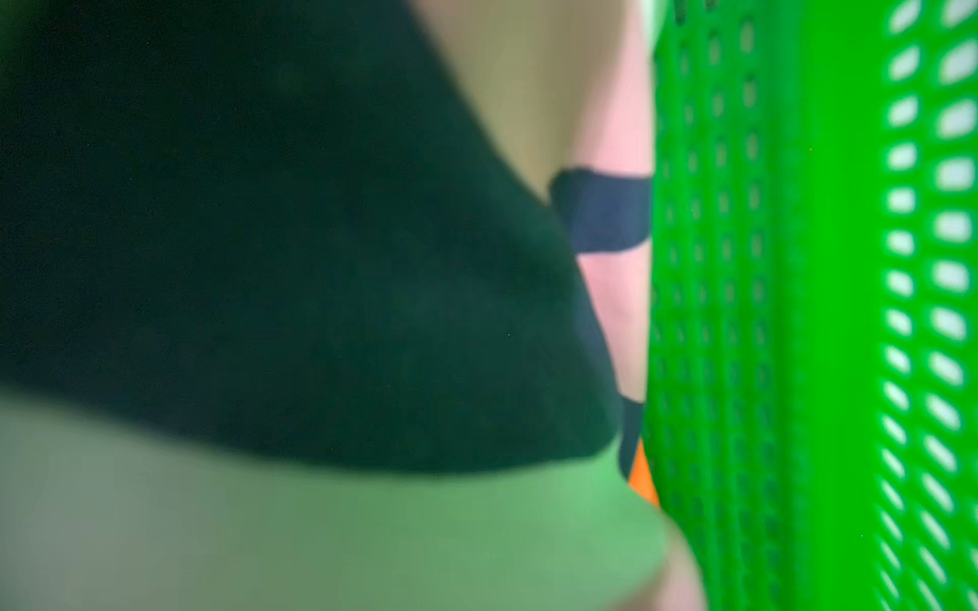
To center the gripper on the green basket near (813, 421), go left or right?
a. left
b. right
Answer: b
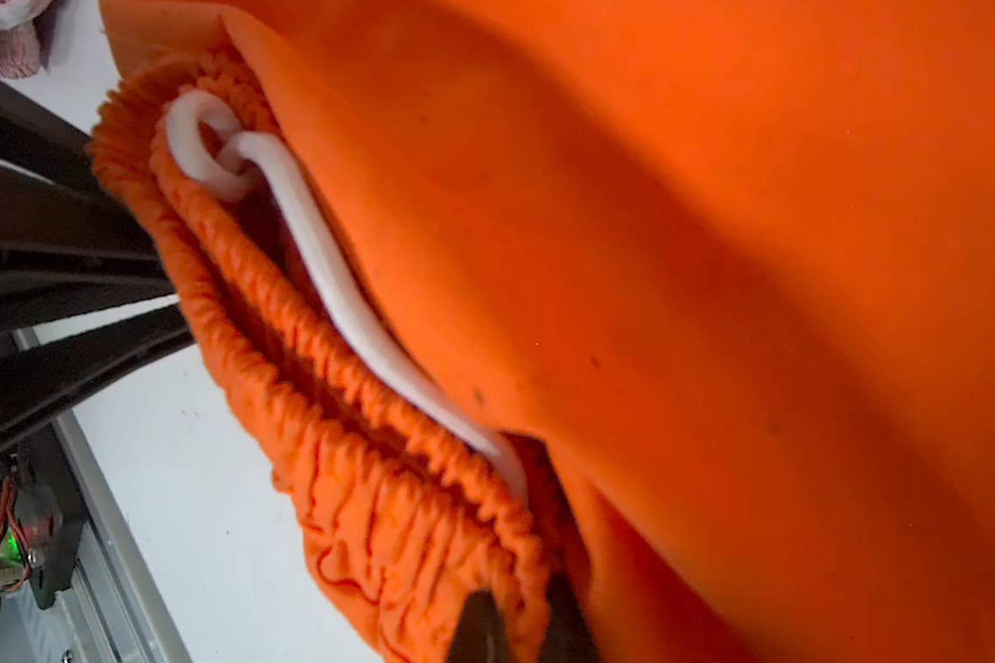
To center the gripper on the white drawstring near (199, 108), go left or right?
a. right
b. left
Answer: b
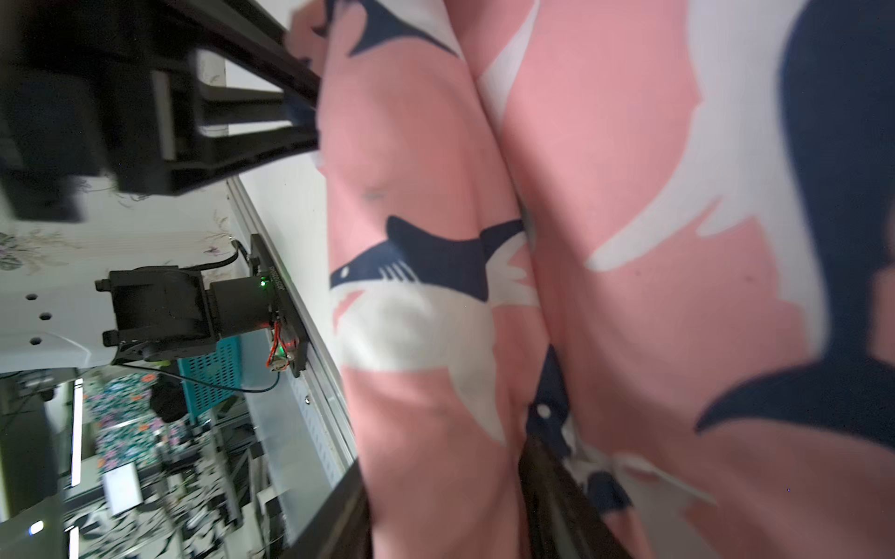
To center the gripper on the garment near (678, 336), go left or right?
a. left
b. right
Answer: b
